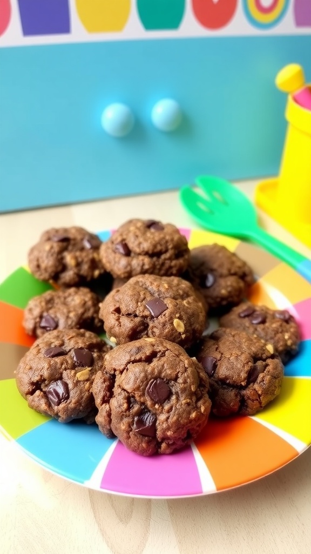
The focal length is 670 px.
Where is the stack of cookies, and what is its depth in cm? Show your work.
Position in the image: (149, 335)
Opposite edges: (25, 310), (284, 361)
Apparent span = √((284 - 25)² + (361 - 310)²) = 264 px
Actual span ≈ 14.7 cm
Depth = focal length × actual span / apparent span = 670 × 14.7 / 264 = 37.3 cm
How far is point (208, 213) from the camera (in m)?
0.552
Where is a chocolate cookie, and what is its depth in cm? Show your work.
Position in the image: (151, 396)
Opposite edges: (104, 362), (199, 432)
Apparent span = √((199 - 104)² + (432 - 362)²) = 118 px
Actual span ≈ 5.9 cm
Depth = focal length × actual span / apparent span = 670 × 5.9 / 118 = 33.5 cm
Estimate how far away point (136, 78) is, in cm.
52.5
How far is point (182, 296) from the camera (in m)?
0.387
